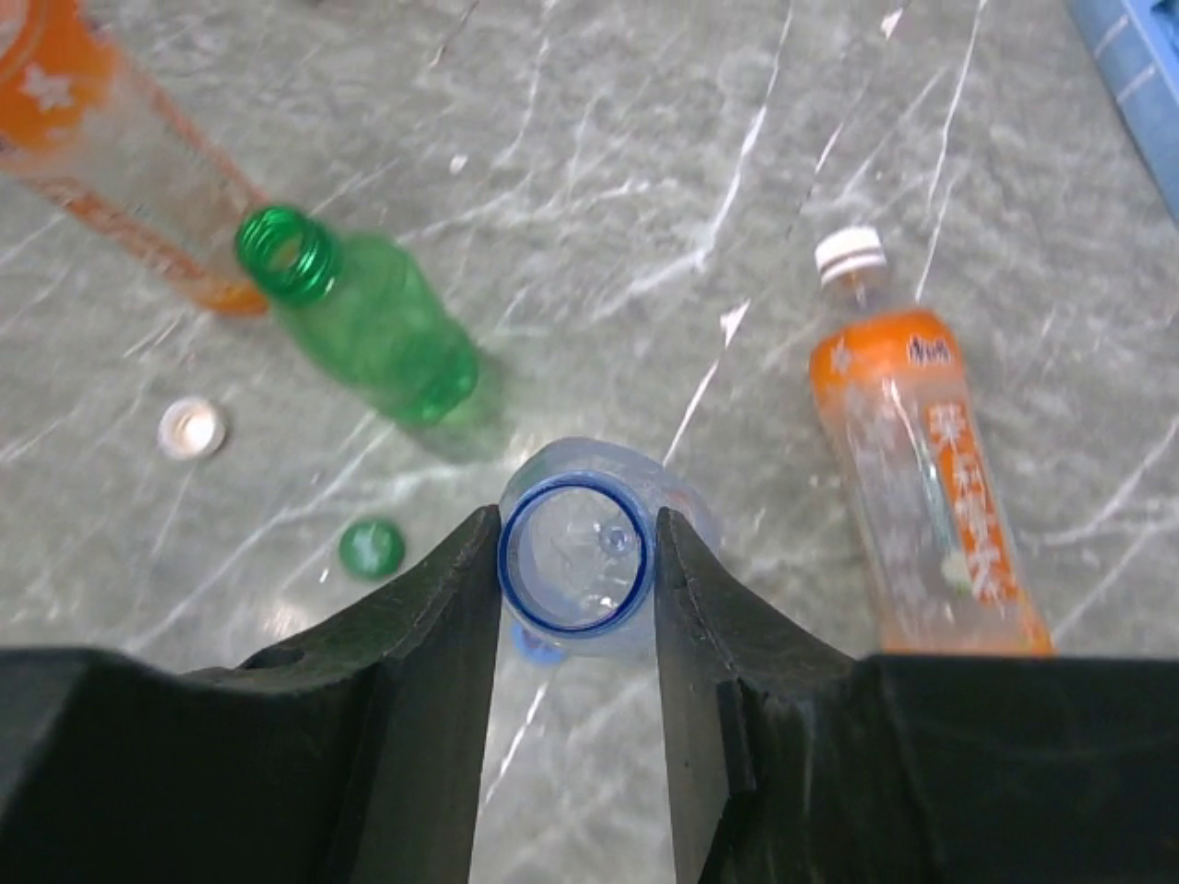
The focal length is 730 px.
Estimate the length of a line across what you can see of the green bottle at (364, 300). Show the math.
Real size ≈ 5.5 cm
Edge pixels: (307, 353), (411, 257)
Size in the image = √((411 - 307)² + (353 - 257)²) = 142 px
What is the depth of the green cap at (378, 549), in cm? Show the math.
Real size ≈ 3.1 cm
Edge pixels: (339, 549), (404, 549)
Size in the image = 404 - 339 = 65 px
Depth = focal length × real size / size in the image = 730 × 3.1 / 65 = 34.8 cm
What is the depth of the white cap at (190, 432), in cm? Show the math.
Real size ≈ 3.3 cm
Edge pixels: (185, 398), (195, 458)
Size in the image = √((195 - 185)² + (458 - 398)²) = 61 px
Depth = focal length × real size / size in the image = 730 × 3.3 / 61 = 39.5 cm
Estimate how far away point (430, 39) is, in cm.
42.0
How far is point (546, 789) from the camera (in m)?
0.337
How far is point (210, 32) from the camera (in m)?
0.434
